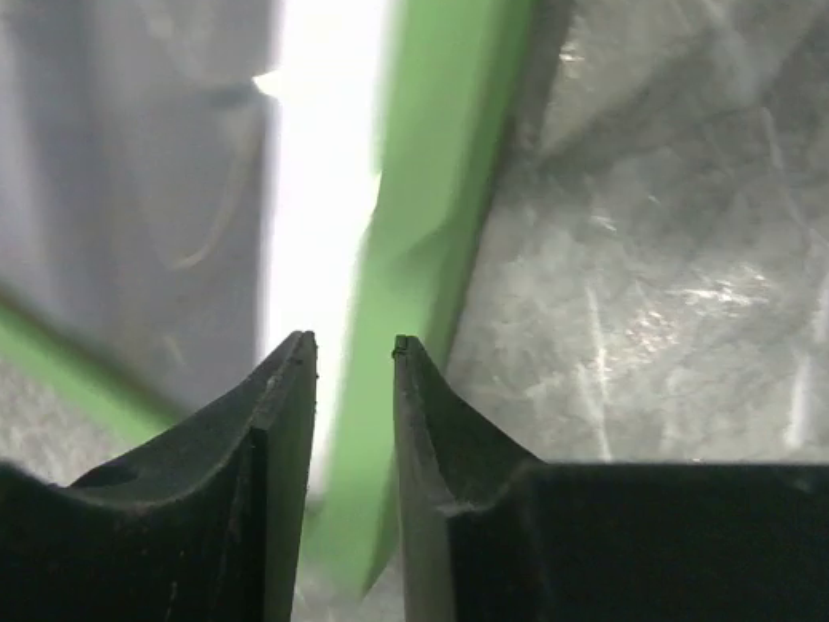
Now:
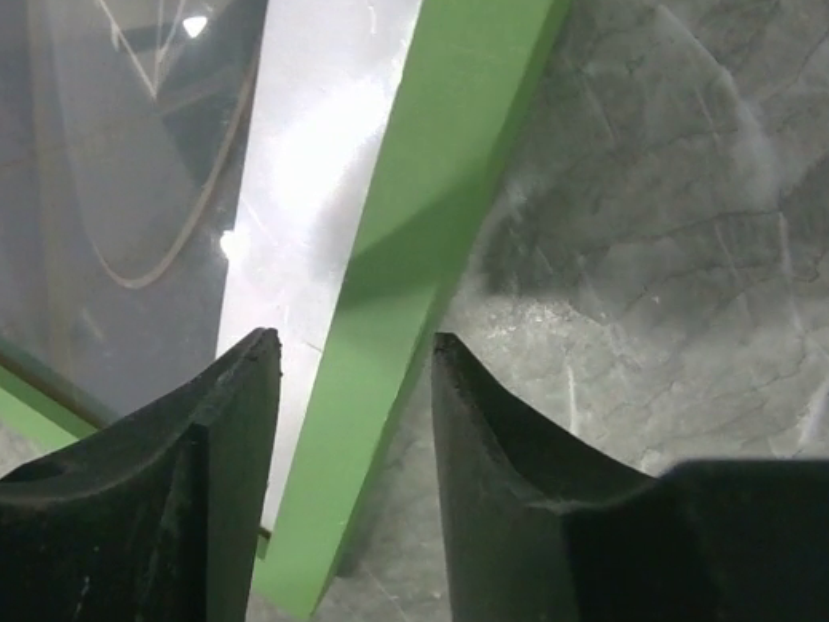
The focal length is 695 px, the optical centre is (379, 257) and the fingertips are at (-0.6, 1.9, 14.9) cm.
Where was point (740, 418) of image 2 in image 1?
[755, 322]
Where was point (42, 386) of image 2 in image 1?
[119, 376]
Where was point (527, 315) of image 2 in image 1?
[546, 241]
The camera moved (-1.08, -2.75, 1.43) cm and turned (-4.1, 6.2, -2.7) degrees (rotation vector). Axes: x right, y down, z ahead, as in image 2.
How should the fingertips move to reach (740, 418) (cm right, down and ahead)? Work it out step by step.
In image 1: (755, 322)
Lens distortion: small
Without the rotation = (755, 322) rotated by (4.1, -6.2, 2.7) degrees = (659, 285)
Parallax in y = 285 - 418 = -133 px
Pixels from centre = 285 - 257 = 28 px
Depth = (focal length · move down - pixels from centre · move ahead) / parallax = (695 · (-2.75) - 28 · 1.43) / (-133) = (-1911.25 - 40.04) / (-133) = -1951.29 / (-133) = 14.7 cm
Right of the camera = (x - centre x) · depth / focal length = (740 - 379) · 14.7 / 695 = 7.6 cm
Down from the camera = (y - centre y) · depth / focal length = (418 - 257) · 14.7 / 695 = 3.4 cm
Offset = (right, down, depth) - fingertips = (7.6, 3.4, 14.7) - (-0.6, 1.9, 14.9) = (8.2, 1.5, -0.2) cm
Between the fingers? no
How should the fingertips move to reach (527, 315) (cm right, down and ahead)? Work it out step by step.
In image 1: (546, 241)
Lens distortion: small
Without the rotation = (546, 241) rotated by (4.1, -6.2, 2.7) degrees = (470, 198)
Parallax in y = 198 - 315 = -117 px
Pixels from centre = 198 - 257 = -59 px
Depth = (focal length · move down - pixels from centre · move ahead) / parallax = (695 · (-2.75) - (-59) · 1.43) / (-117) = (-1911.25 - (-84.37)) / (-117) = -1826.88 / (-117) = 15.6 cm
Right of the camera = (x - centre x) · depth / focal length = (527 - 379) · 15.6 / 695 = 3.3 cm
Down from the camera = (y - centre y) · depth / focal length = (315 - 257) · 15.6 / 695 = 1.3 cm
Offset = (right, down, depth) - fingertips = (3.3, 1.3, 15.6) - (-0.6, 1.9, 14.9) = (3.9, -0.6, 0.7) cm
Between the fingers? maybe
